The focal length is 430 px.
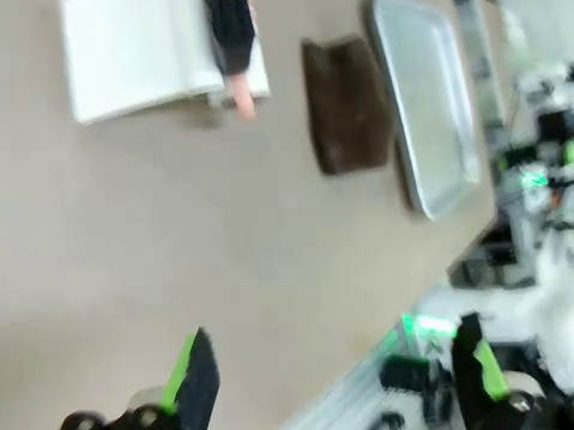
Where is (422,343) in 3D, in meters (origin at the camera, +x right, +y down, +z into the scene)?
(0.289, 0.278, 0.881)

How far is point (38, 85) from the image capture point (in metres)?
0.268

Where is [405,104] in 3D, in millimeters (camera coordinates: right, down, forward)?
(183, -170, 641)

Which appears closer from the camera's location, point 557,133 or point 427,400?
point 557,133

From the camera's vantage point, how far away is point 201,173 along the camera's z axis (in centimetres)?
37.0

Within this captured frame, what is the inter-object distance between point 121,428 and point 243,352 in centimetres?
30.4

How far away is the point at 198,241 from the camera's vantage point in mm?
364

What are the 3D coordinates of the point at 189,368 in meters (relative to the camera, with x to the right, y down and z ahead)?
(-0.029, 0.046, 0.122)

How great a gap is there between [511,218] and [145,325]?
1858 mm

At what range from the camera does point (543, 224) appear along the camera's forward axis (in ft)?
6.774

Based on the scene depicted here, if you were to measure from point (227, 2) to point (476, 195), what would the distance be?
76.6 cm

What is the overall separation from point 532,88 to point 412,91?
0.636 ft

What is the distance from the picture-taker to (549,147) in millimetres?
532

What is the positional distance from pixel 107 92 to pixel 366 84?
310 mm

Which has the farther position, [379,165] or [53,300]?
[379,165]

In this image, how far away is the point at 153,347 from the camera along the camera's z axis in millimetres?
325

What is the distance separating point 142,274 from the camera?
32.3 centimetres

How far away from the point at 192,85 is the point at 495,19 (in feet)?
6.641

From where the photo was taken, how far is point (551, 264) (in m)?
1.998

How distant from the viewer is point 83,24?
0.279m

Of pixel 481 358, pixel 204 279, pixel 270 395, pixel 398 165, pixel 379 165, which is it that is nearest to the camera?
pixel 481 358

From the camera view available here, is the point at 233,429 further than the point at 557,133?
No

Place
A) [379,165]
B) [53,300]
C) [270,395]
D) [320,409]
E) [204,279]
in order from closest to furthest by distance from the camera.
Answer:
[53,300] < [204,279] < [270,395] < [379,165] < [320,409]
